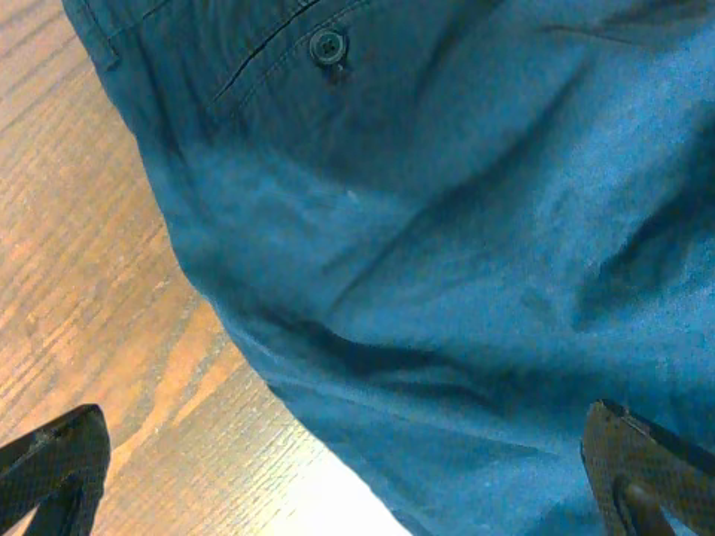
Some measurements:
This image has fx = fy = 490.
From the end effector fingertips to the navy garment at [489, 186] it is 4.8 inches.
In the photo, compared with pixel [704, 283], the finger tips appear lower.
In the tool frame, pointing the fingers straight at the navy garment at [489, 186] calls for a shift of 2.2 inches right and 0.9 inches up.
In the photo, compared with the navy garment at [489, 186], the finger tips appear lower.
